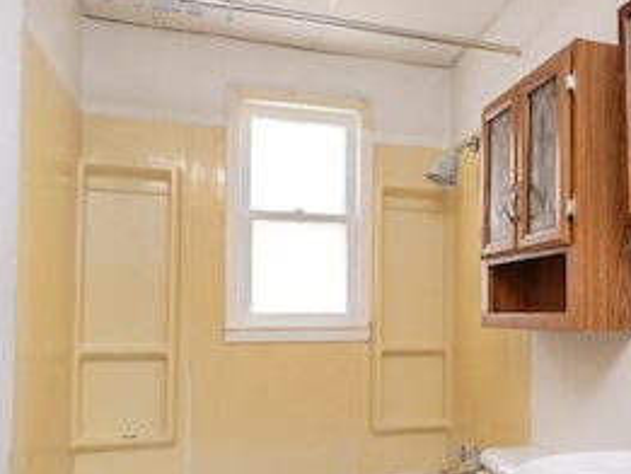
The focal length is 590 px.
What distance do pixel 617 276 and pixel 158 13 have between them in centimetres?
209

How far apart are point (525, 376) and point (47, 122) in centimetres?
187

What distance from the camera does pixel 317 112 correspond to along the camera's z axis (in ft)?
9.59

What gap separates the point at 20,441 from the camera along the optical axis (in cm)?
183

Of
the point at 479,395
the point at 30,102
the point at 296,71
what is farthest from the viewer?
the point at 296,71

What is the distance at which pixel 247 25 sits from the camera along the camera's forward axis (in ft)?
8.92

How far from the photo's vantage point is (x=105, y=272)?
2.62 m

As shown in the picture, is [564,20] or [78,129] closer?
[564,20]

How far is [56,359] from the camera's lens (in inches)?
89.8

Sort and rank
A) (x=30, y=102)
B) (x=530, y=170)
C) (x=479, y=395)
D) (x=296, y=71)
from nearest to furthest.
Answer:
(x=530, y=170) < (x=30, y=102) < (x=479, y=395) < (x=296, y=71)

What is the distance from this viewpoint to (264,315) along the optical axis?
2.74 meters

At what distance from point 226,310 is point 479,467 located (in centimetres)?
129

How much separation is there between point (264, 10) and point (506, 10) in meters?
1.01

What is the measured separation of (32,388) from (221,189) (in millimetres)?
1152

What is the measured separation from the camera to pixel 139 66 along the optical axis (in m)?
2.79

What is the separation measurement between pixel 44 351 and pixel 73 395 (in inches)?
18.3

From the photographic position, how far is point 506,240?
1.85 m

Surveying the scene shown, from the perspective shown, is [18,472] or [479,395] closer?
[18,472]

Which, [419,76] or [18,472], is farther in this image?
[419,76]

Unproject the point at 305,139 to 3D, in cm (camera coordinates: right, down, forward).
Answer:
(-1, -43, 293)

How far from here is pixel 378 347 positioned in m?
2.75

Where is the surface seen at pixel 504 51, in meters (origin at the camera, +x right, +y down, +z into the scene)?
(0.69, -0.63, 2.16)

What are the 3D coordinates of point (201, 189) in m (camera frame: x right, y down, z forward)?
(-0.46, -0.17, 2.75)
